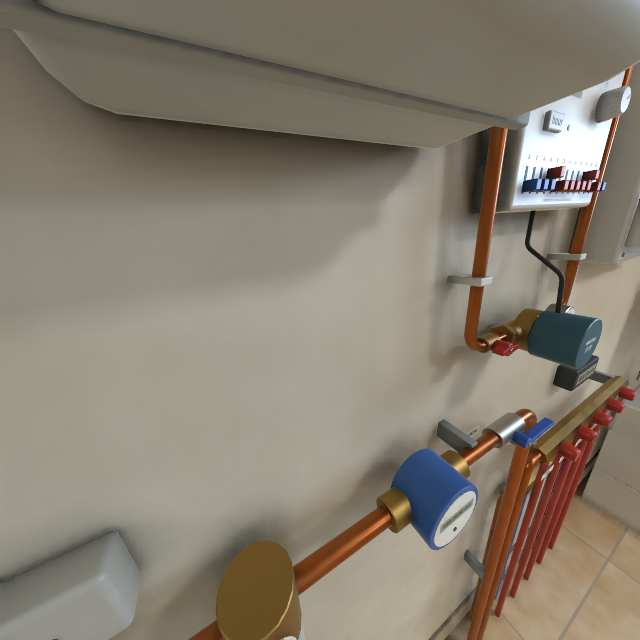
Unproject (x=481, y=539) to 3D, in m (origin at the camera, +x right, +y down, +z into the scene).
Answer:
(0.488, 0.663, 0.720)

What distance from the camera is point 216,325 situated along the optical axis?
0.672 ft

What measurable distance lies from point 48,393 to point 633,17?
0.38 metres

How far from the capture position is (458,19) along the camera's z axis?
87 millimetres

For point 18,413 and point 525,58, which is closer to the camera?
point 525,58

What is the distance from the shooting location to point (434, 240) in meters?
0.30

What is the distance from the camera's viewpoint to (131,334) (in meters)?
0.18

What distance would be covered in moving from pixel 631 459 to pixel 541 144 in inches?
57.42

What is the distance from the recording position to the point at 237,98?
0.12 meters

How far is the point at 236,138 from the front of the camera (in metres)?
0.18

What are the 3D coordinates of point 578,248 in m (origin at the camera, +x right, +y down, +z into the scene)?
(0.444, -0.123, 0.410)

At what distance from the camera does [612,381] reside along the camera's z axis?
0.73 metres

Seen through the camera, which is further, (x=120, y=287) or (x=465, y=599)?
(x=465, y=599)

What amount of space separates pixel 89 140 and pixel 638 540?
1971 mm

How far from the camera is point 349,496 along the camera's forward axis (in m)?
0.36

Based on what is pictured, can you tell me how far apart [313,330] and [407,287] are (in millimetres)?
136

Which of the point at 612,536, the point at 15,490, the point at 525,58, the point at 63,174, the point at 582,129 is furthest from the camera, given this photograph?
the point at 612,536

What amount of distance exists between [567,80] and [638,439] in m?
1.52

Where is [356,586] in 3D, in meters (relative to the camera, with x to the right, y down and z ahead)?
(0.067, 0.490, 0.438)

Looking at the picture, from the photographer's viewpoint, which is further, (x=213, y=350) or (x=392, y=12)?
(x=213, y=350)

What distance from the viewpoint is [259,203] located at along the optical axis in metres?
0.20

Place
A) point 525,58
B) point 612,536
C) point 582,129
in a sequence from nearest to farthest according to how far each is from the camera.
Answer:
point 525,58 → point 582,129 → point 612,536

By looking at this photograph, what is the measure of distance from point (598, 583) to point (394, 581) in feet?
3.40
